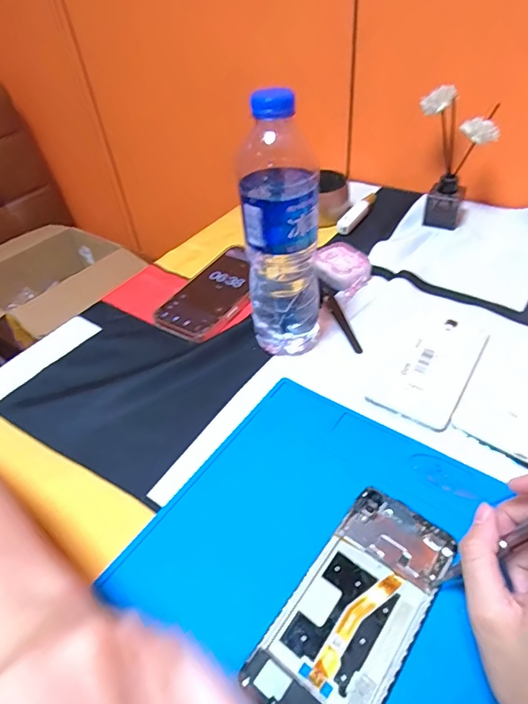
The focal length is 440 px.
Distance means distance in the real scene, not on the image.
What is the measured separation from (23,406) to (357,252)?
39.6cm

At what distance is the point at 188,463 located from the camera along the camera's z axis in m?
0.373

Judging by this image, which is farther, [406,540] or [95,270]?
[95,270]

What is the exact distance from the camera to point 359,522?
0.310m

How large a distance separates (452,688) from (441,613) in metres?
0.036

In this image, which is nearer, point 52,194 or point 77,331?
point 77,331

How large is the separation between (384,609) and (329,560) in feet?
0.141

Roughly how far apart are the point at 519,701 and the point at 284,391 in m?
0.258

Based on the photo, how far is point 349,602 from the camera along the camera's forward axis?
27.8 cm

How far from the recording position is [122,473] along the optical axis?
359 mm

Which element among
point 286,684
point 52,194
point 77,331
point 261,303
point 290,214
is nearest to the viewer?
point 286,684

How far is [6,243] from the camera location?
1.106 metres

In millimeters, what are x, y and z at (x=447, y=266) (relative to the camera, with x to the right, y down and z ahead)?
(229, -107, 554)

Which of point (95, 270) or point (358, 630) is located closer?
point (358, 630)

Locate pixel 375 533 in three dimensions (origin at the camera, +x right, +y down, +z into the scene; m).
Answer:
(0.076, 0.124, 0.303)

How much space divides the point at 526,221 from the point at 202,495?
53.5 cm

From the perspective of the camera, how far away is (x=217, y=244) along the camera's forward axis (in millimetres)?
622

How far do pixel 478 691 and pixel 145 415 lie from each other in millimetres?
302

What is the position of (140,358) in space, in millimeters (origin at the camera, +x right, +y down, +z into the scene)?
(-126, 7, 457)

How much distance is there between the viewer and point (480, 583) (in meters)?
0.226

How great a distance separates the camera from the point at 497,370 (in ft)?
1.310

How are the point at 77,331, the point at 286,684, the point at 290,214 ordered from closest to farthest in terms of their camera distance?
the point at 286,684 → the point at 290,214 → the point at 77,331

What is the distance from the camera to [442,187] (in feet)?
1.916
